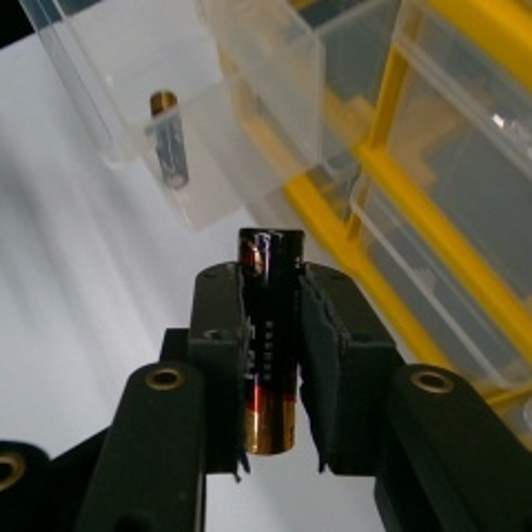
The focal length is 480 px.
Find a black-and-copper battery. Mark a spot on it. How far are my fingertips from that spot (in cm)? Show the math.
Where the fingertips would meet: pixel (259, 294), depth: about 11.2 cm
Black-and-copper battery: pixel (269, 247), depth: about 9.8 cm
Forward = object depth - fingertip depth = 9.8 - 11.2 = -1.4 cm
Right of the fingertips: about 0.1 cm
Down from the fingertips: about -1.0 cm
Distance = sqrt(forward^2 + right^2 + down^2) = sqrt((-1.4)^2 + 0.1^2 + (-1.0)^2) = 1.7 cm
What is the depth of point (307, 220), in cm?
33.4
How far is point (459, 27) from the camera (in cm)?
13.6
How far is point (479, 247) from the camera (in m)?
0.192
